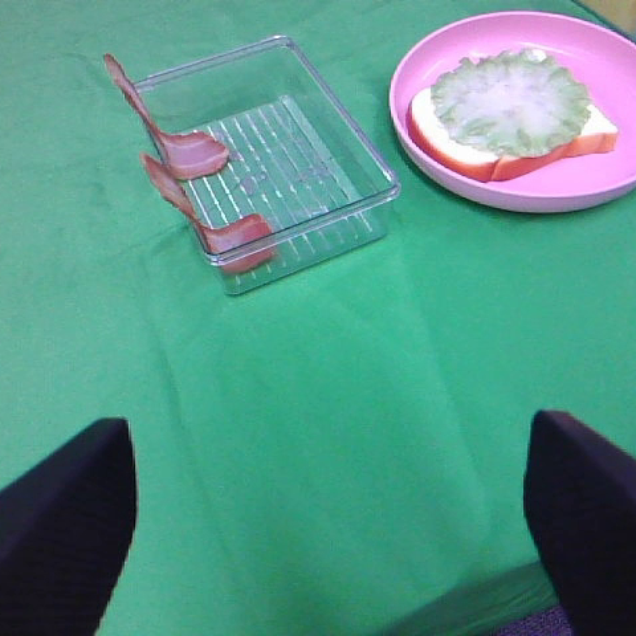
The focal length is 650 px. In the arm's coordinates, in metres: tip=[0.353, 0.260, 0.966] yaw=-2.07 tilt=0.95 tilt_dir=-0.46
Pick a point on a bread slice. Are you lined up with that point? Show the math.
Bread slice: pixel (478, 164)
Spot straight below the gripper: (340, 625)
Offset right in the picture ≈ 0.102 m
Offset up in the picture ≈ 0.287 m
Picture right, in the arm's axes = (cos(yaw), sin(yaw)) = (cos(-2.07), sin(-2.07)) = (-0.479, -0.878)
Picture up, in the arm's axes = (-sin(yaw), cos(yaw)) = (0.878, -0.479)
Move = offset right × picture right + offset up × picture up = 0.102 × (-0.479, -0.878) + 0.287 × (0.878, -0.479) = (0.203, -0.227) m
Goal = tip + move = (0.353, 0.260) + (0.203, -0.227) = (0.556, 0.033) m
Distance to move = √(0.203² + (-0.227)²) = 0.305 m
Lined up (within 0.02 m)? 0.305 ≥ 0.02, so no
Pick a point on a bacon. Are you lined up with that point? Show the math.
Bacon: pixel (195, 155)
Spot straight below the gripper: (340, 625)
Offset right in the picture ≈ -0.106 m
Offset up in the picture ≈ 0.322 m
Picture right, in the arm's axes = (cos(yaw), sin(yaw)) = (cos(-2.07), sin(-2.07)) = (-0.479, -0.878)
Picture up, in the arm's axes = (-sin(yaw), cos(yaw)) = (0.878, -0.479)
Move = offset right × picture right + offset up × picture up = -0.106 × (-0.479, -0.878) + 0.322 × (0.878, -0.479) = (0.333, -0.061) m
Goal = tip + move = (0.353, 0.260) + (0.333, -0.061) = (0.686, 0.199) m
Distance to move = √(0.333² + (-0.061)²) = 0.339 m
Lined up (within 0.02 m)? 0.339 ≥ 0.02, so no
